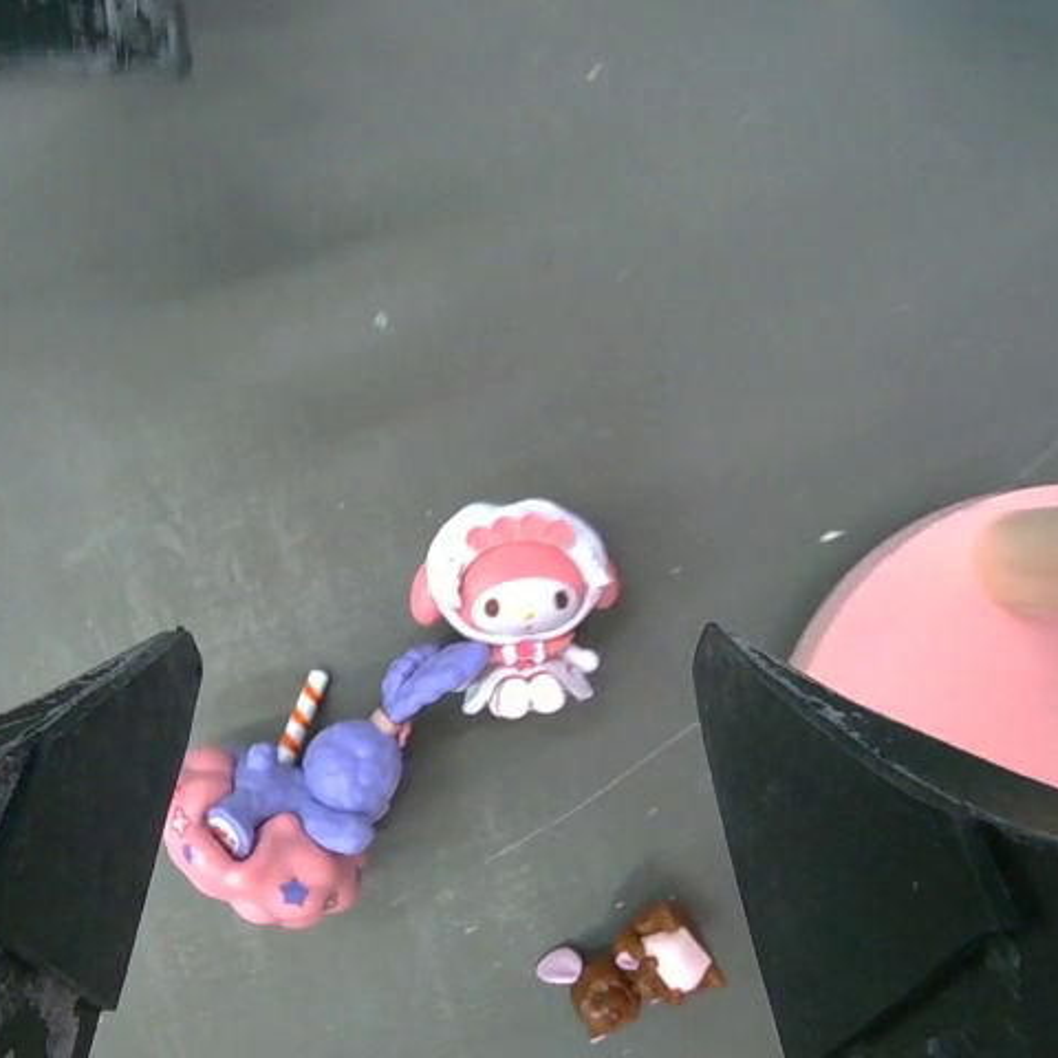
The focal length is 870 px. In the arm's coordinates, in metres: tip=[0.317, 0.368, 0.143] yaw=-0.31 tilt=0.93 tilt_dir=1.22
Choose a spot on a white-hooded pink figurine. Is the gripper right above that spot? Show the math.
White-hooded pink figurine: pixel (514, 574)
Going straight down, the gripper lands at: (433, 624)
Offset right in the image ≈ 0.023 m
Offset up in the image ≈ 0.015 m
Image right, in the arm's axes = (cos(yaw), sin(yaw)) = (cos(-0.31), sin(-0.31)) = (0.952, -0.305)
Image up, in the arm's axes = (-sin(yaw), cos(yaw)) = (0.305, 0.952)
Move = offset right × image right + offset up × image up = 0.023 × (0.952, -0.305) + 0.015 × (0.305, 0.952) = (0.026, 0.007) m
New position = tip + move = (0.317, 0.368) + (0.026, 0.007) = (0.343, 0.375) m
Length of the move = √(0.026² + 0.007²) = 0.027 m
Lined up (within 0.02 m)? 0.027 ≥ 0.02, so no
